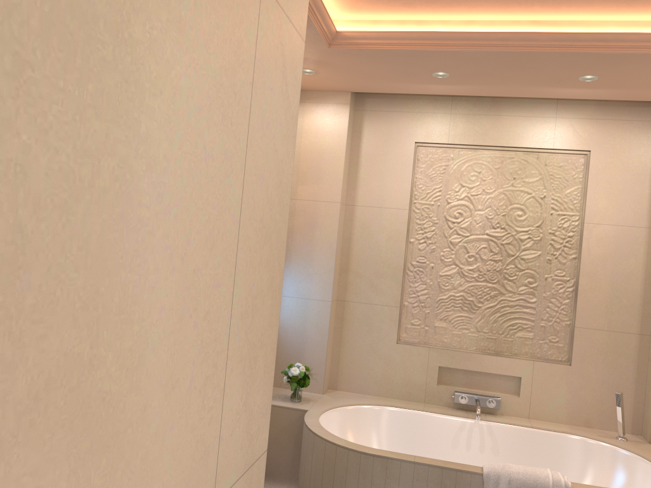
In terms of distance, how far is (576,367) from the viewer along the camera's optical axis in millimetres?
3442

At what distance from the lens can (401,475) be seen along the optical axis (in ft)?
8.57

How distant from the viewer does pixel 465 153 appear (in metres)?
3.64

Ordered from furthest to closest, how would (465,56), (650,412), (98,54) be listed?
(650,412)
(465,56)
(98,54)

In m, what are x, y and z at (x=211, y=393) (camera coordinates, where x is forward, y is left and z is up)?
(0.64, 0.13, -0.17)

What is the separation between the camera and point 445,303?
12.0 feet

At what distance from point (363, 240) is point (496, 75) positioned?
1.31 m

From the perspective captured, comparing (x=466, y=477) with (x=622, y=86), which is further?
(x=622, y=86)

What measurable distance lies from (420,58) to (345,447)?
6.51 ft

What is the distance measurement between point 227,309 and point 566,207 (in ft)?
10.8

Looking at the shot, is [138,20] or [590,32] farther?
[590,32]

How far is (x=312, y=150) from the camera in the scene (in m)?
3.68

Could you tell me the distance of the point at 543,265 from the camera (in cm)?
352

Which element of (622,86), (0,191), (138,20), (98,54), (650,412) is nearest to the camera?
(0,191)

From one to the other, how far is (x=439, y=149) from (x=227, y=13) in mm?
3224

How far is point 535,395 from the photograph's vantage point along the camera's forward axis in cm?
349

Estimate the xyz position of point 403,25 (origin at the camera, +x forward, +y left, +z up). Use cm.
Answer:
(281, -39, 109)

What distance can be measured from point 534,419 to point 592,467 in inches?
16.3

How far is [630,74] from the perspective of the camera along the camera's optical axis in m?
2.86

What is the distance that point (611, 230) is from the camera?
11.2ft

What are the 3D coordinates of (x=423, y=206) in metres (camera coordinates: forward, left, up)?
(3.69, -0.64, 0.24)

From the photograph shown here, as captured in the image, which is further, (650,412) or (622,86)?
(650,412)

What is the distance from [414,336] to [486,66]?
1.72m
